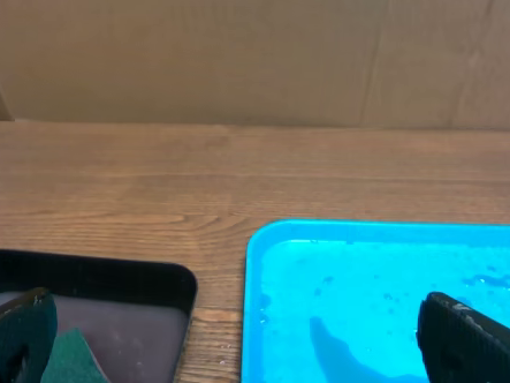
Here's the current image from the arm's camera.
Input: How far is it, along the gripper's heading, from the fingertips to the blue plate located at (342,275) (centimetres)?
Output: 18.6 centimetres.
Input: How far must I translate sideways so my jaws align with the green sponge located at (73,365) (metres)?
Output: Left: 0.099 metres.
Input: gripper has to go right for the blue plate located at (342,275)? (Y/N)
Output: Y.
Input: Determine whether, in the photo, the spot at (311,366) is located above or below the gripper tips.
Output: Below.
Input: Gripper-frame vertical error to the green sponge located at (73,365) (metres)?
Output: Down: 0.129 metres.
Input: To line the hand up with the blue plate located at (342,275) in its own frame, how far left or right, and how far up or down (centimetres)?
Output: Right: 9.3 centimetres and down: 15.0 centimetres.
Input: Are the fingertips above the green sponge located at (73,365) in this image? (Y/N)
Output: Y.
